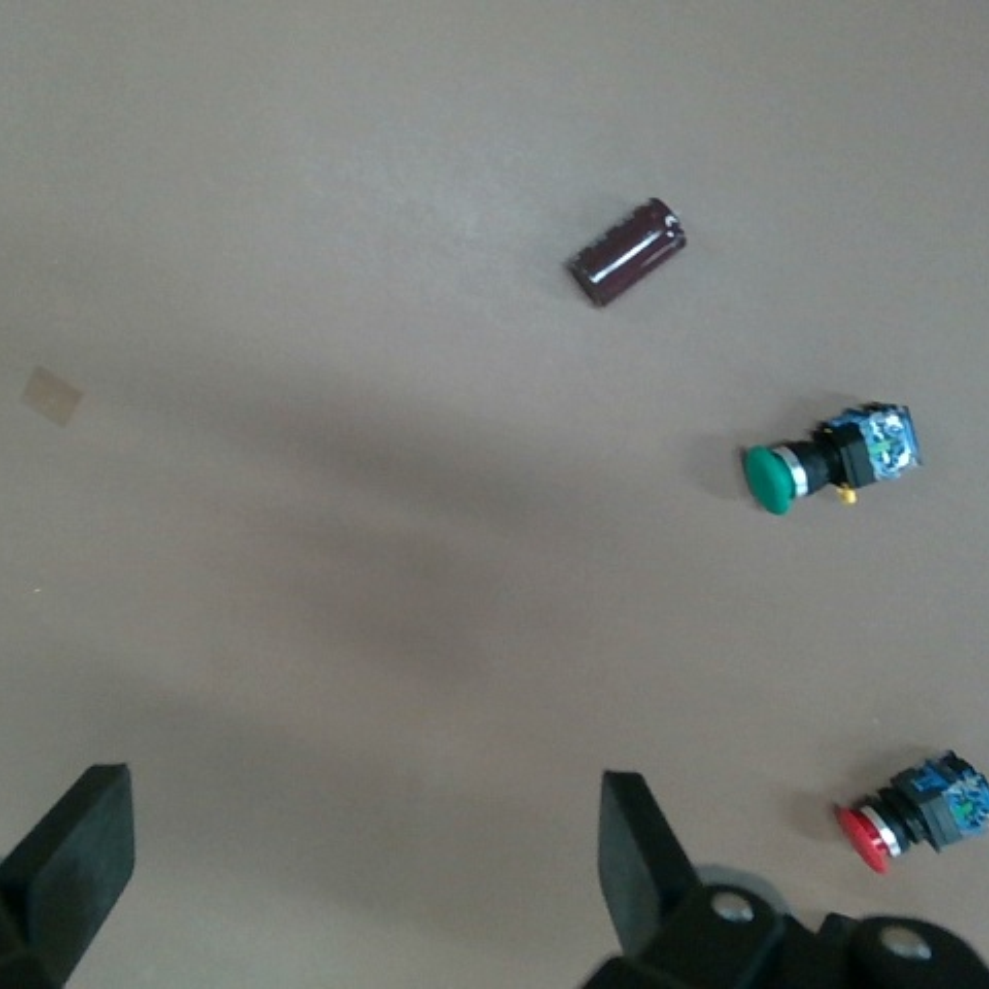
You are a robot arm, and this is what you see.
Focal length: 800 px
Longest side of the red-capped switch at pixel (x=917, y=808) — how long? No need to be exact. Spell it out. eighty millimetres
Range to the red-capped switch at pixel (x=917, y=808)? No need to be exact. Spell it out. four hundred fifty-three millimetres
